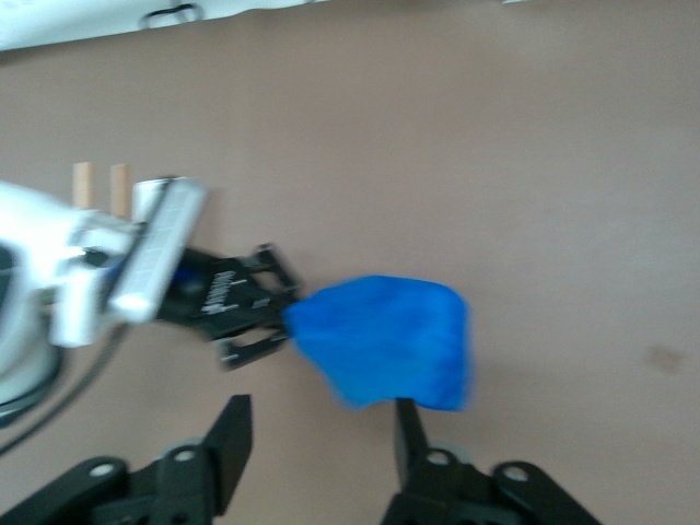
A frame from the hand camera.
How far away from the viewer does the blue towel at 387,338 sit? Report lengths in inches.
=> 15.4 inches from the camera.
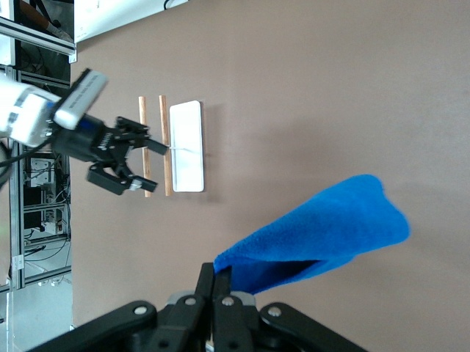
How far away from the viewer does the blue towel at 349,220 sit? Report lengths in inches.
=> 7.8 inches from the camera.
